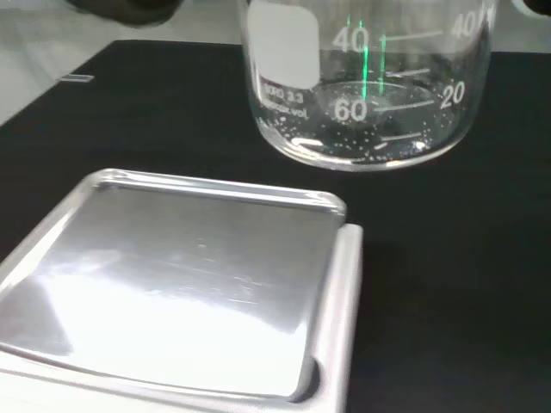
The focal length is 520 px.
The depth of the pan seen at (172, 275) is 0.304 m.
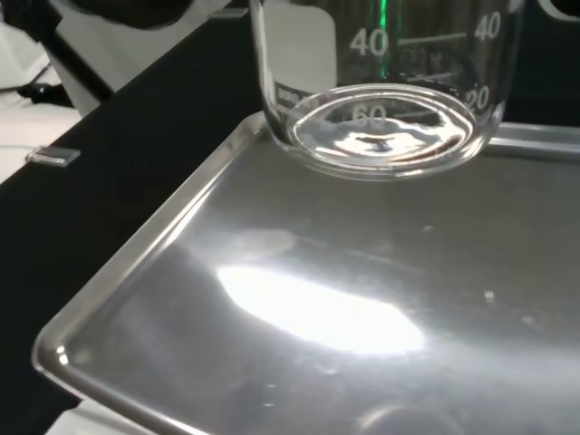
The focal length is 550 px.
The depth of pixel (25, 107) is 2.042 m.
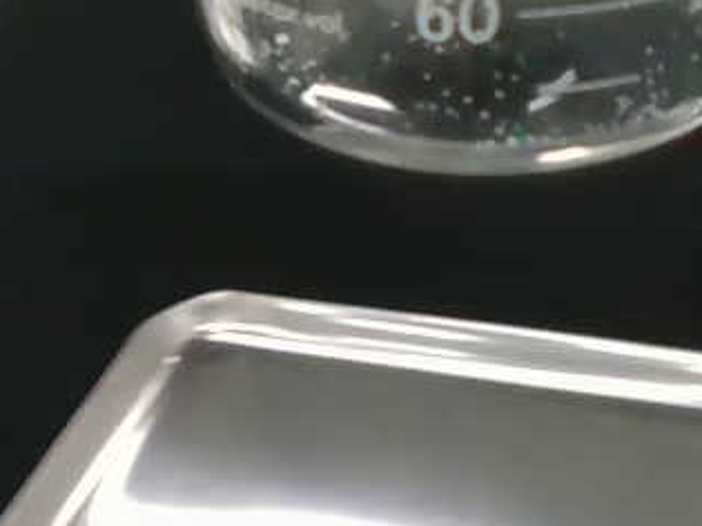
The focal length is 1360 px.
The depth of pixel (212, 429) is 0.250 m.
